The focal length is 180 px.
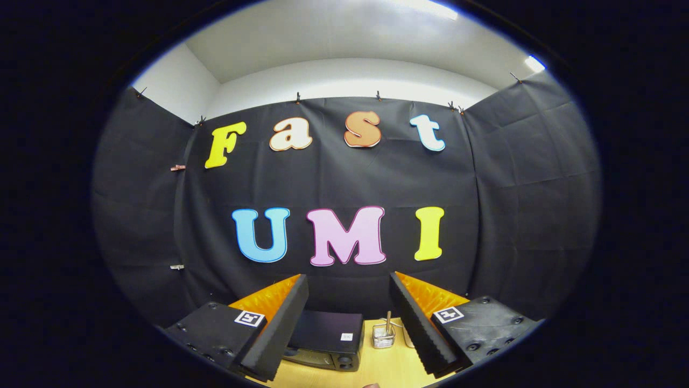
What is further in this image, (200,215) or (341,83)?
(341,83)

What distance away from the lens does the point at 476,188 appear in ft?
3.05

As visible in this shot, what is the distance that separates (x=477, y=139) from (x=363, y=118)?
2.637 ft

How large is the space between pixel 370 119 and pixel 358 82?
45.3 centimetres

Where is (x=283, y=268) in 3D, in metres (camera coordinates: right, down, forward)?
(-0.350, 0.411, 0.829)

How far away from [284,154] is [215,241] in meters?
0.73

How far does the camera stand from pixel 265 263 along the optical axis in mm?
829

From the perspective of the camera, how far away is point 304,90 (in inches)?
39.65

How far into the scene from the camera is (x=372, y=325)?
582mm

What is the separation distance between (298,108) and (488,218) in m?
1.44

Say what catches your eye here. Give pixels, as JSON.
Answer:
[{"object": "wooden table", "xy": [377, 366]}]

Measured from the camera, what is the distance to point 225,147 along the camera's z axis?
0.90 metres

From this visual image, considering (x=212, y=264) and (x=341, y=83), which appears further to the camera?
(x=341, y=83)

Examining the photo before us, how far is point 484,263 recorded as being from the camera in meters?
0.79

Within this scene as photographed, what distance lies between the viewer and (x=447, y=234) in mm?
883

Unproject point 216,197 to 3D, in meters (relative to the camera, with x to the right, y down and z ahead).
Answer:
(-0.813, -0.025, 0.861)

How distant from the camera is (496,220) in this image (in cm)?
77.6
